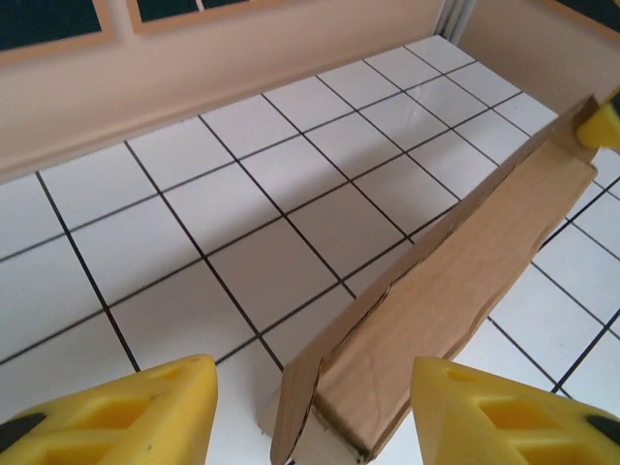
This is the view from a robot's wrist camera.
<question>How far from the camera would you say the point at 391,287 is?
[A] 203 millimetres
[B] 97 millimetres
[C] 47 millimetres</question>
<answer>[A]</answer>
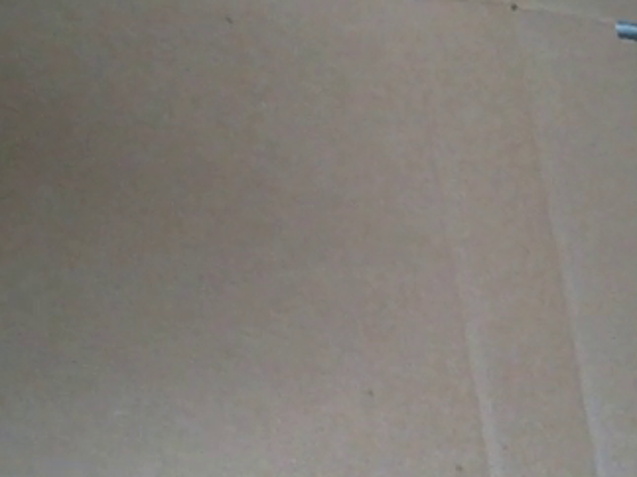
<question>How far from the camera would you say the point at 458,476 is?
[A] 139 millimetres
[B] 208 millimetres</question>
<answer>[B]</answer>
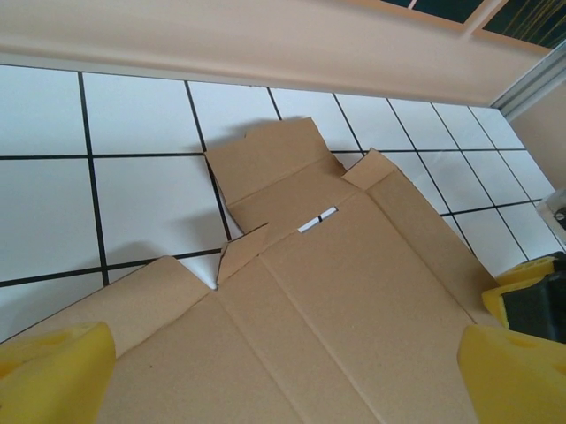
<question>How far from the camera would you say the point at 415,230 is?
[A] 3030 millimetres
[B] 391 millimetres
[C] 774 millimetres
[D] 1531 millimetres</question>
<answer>[B]</answer>
